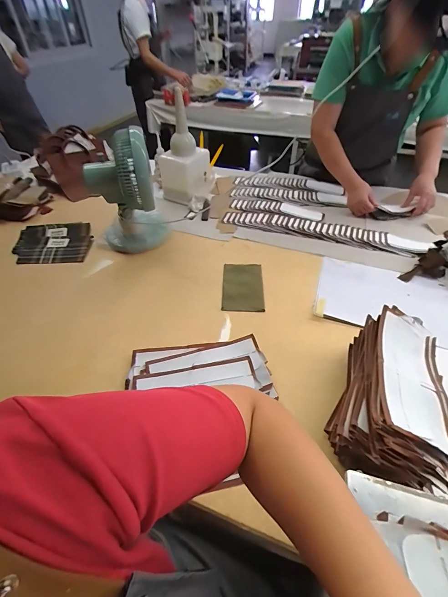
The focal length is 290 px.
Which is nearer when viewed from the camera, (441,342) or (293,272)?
(441,342)

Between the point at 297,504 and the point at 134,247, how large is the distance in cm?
82.5

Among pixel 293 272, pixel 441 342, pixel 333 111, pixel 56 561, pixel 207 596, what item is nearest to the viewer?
pixel 56 561

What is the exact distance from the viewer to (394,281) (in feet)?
2.622

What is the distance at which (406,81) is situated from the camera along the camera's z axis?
2.869 ft

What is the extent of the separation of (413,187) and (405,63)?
379 mm

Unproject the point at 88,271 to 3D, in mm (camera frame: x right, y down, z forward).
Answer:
(-431, -86, 904)

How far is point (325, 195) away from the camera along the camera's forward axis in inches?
45.45

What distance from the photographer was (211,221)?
1.052m

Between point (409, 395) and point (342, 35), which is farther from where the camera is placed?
point (342, 35)

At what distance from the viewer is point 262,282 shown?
768 mm

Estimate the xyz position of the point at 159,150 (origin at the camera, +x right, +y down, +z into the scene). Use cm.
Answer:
(-28.4, -64.8, 125.0)

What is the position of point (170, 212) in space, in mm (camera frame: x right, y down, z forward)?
(-210, -341, 1129)

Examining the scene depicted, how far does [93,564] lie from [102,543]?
0.010 metres

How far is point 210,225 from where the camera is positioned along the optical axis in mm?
1036

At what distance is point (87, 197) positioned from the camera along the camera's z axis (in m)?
1.213

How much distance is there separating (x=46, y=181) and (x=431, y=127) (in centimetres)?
152.5

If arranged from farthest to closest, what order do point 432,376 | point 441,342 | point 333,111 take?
1. point 333,111
2. point 441,342
3. point 432,376

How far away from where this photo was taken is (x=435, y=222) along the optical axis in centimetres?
102.4

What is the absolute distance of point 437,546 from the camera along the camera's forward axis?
295 mm

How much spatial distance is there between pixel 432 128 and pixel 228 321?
1.051 metres

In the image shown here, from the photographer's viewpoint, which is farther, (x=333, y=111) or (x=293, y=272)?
(x=333, y=111)

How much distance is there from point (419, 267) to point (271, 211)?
501 millimetres
